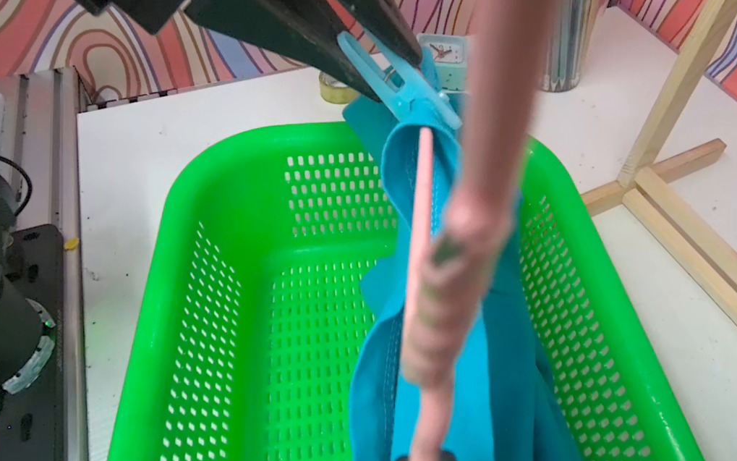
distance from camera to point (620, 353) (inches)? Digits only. 10.1
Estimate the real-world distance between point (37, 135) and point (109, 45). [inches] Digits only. 4.8
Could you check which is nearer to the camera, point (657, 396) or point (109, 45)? point (657, 396)
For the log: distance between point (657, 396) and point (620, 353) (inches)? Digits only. 1.1
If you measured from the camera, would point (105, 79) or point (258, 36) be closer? point (258, 36)
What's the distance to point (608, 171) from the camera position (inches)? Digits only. 18.4
